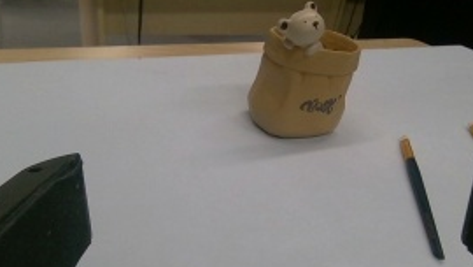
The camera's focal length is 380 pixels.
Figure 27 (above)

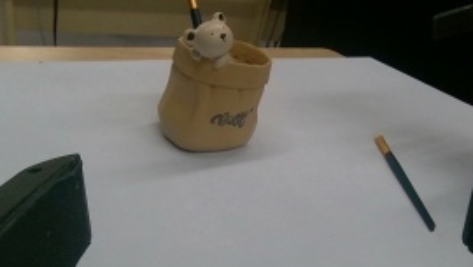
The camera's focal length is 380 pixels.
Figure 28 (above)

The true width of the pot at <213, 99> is 0.073m.
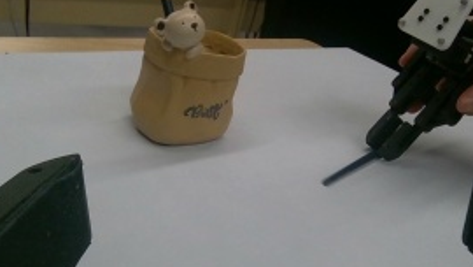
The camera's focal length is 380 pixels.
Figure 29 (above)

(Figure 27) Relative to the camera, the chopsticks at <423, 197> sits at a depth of 0.271m.
